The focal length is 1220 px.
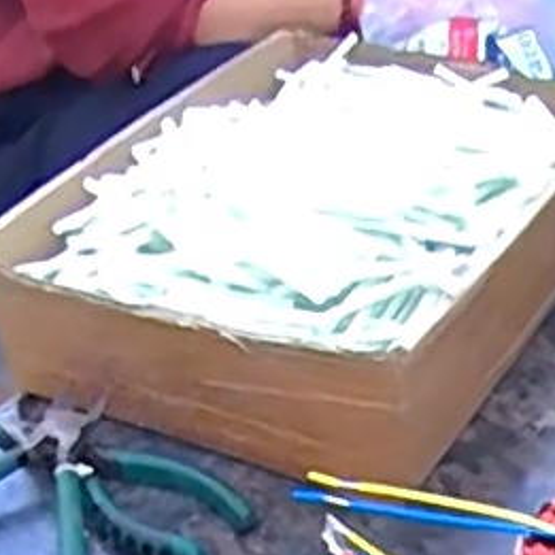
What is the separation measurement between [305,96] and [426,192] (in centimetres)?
16.4

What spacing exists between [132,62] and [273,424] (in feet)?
1.50

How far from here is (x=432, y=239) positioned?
61.1cm

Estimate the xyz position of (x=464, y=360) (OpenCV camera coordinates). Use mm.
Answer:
(88, 39, 571)

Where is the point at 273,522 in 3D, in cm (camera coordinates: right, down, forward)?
(-0.2, 11.2, 55.5)

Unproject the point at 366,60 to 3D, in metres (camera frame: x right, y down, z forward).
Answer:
(0.058, -0.138, 0.799)

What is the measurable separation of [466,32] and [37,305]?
1.114 ft

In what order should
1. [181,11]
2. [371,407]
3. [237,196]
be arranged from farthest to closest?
1. [181,11]
2. [237,196]
3. [371,407]

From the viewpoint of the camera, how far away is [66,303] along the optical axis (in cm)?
59.0

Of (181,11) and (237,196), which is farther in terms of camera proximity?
(181,11)

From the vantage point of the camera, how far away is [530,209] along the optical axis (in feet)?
1.99

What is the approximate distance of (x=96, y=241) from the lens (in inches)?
25.25

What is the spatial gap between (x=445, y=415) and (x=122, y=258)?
0.586ft

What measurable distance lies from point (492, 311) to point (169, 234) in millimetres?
161

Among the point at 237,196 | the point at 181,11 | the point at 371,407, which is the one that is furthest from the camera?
the point at 181,11

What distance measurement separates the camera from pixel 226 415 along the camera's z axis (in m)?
0.57

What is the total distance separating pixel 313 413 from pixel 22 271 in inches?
6.94

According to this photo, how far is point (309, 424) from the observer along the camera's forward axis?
55.7 centimetres

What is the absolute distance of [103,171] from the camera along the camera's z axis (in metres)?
0.67

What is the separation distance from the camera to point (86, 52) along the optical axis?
3.091ft

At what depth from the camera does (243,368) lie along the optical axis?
54.1cm
